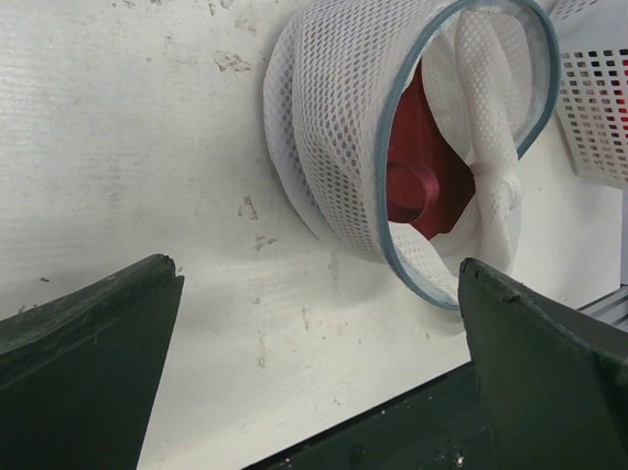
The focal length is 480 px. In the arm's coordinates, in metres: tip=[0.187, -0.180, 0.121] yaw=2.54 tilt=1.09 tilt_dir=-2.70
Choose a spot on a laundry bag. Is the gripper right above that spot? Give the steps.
Laundry bag: at (430, 24)
Going straight down, the gripper lands at: (162, 243)
Offset right in the picture ≈ 0.040 m
Offset up in the picture ≈ 0.082 m
Picture right, in the arm's axes = (cos(yaw), sin(yaw)) = (cos(2.54), sin(2.54)) = (-0.824, 0.566)
Picture up, in the arm's axes = (-sin(yaw), cos(yaw)) = (-0.566, -0.824)
Move = offset right × picture right + offset up × picture up = 0.040 × (-0.824, 0.566) + 0.082 × (-0.566, -0.824) = (-0.079, -0.045) m
New position = tip + move = (0.187, -0.180) + (-0.079, -0.045) = (0.108, -0.225) m
Distance to move = √((-0.079)² + (-0.045)²) = 0.091 m
Lined up (within 0.02 m)? 0.091 ≥ 0.02, so no
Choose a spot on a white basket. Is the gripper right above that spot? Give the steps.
White basket: at (605, 109)
Going straight down, the gripper lands at: (162, 243)
Offset right in the picture ≈ 0.409 m
Offset up in the picture ≈ 0.115 m
Picture right, in the arm's axes = (cos(yaw), sin(yaw)) = (cos(2.54), sin(2.54)) = (-0.824, 0.566)
Picture up, in the arm's axes = (-sin(yaw), cos(yaw)) = (-0.566, -0.824)
Move = offset right × picture right + offset up × picture up = 0.409 × (-0.824, 0.566) + 0.115 × (-0.566, -0.824) = (-0.402, 0.137) m
New position = tip + move = (0.187, -0.180) + (-0.402, 0.137) = (-0.215, -0.043) m
Distance to move = √((-0.402)² + 0.137²) = 0.425 m
Lined up (within 0.02 m)? 0.425 ≥ 0.02, so no
